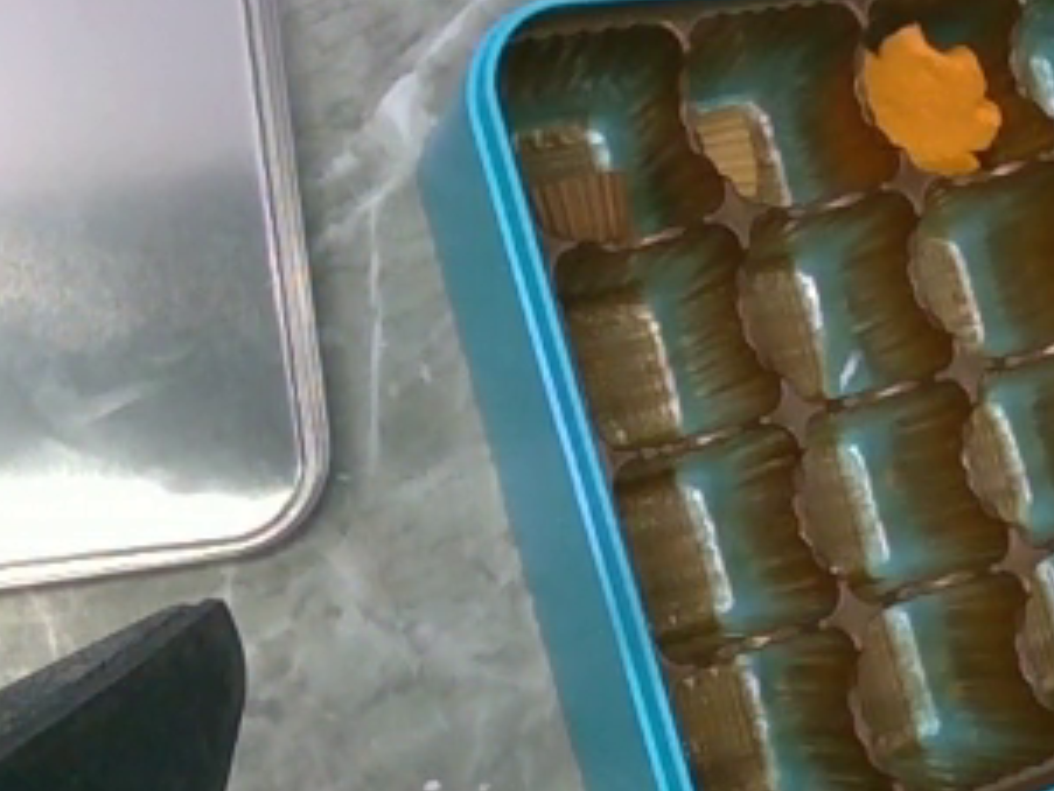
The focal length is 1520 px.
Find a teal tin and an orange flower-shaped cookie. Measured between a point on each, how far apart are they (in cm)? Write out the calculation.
Teal tin: pixel (1048, 446), depth: about 35.9 cm
Orange flower-shaped cookie: pixel (936, 113), depth: about 35.1 cm
Difference in the image plane: about 8.2 cm
Depth difference = 35.9 - 35.1 = 0.8 cm
Straight-line distance = sqrt(difference in the image plane^2 + depth difference^2) = sqrt(8.2^2 + 0.8^2) = 8.2 cm
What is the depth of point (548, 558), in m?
0.314
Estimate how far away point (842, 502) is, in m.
0.347
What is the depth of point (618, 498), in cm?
33.6
